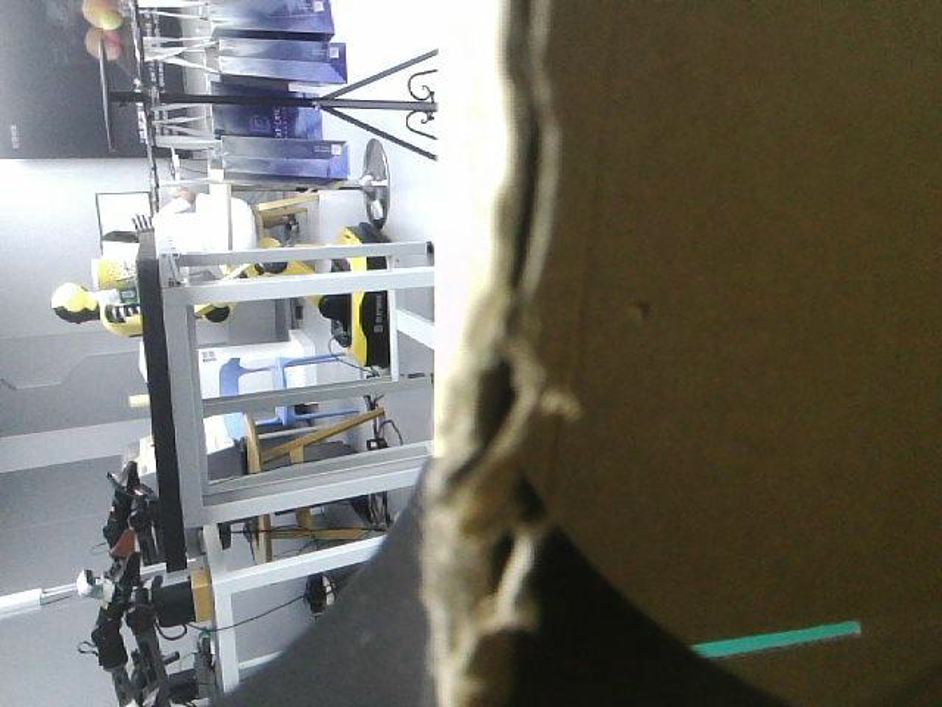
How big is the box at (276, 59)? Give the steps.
Actual size ≈ 34.1 cm
Edge pixels: (220, 55), (344, 65)
Apparent size = √((344 − 220)² + (65 − 55)²) = 124 px
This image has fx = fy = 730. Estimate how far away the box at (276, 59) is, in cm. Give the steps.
Distance = focal length × actual size / apparent size = 730 × 34.1 / 124 = 200.8 cm
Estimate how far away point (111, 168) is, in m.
4.867
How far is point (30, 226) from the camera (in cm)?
466.0
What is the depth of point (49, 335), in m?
4.636
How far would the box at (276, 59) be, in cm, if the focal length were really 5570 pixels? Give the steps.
Distance = focal length × actual size / apparent size = 5570 × 34.1 / 124 = 1531.8 cm
